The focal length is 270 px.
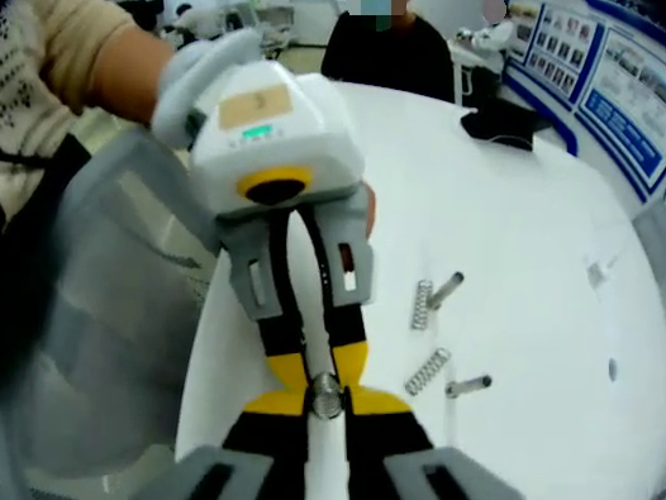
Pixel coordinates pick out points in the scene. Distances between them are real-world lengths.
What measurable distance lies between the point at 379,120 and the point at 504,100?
0.866 ft

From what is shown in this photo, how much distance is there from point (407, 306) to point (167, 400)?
29.5cm

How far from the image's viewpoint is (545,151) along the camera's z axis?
55.0 centimetres

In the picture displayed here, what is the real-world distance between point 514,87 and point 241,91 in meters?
3.827

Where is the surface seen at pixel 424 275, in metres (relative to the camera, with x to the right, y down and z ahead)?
(0.100, 0.027, 0.279)

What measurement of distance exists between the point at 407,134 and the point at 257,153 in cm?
44.7

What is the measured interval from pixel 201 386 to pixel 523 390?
12.85 inches

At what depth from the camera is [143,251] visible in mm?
230

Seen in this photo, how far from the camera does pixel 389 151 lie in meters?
0.409

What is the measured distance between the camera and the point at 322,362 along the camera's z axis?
0.218 meters

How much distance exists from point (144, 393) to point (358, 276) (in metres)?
0.255

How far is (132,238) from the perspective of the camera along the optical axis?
0.214m

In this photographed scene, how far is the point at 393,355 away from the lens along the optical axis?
22.6cm

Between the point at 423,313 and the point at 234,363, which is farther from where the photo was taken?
the point at 423,313

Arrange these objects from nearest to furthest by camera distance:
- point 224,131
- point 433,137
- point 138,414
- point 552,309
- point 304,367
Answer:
1. point 224,131
2. point 304,367
3. point 138,414
4. point 552,309
5. point 433,137

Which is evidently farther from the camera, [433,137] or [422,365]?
[433,137]

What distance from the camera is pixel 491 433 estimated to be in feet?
0.591

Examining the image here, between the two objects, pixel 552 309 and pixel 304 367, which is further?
pixel 552 309

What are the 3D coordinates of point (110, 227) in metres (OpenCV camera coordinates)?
(-0.205, -0.024, 0.183)

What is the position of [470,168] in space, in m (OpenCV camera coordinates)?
(0.242, -0.144, 0.411)

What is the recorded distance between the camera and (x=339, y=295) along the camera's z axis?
13.7 centimetres

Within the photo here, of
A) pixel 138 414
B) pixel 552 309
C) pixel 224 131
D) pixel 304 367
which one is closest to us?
pixel 224 131

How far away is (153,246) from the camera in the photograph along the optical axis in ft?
0.824
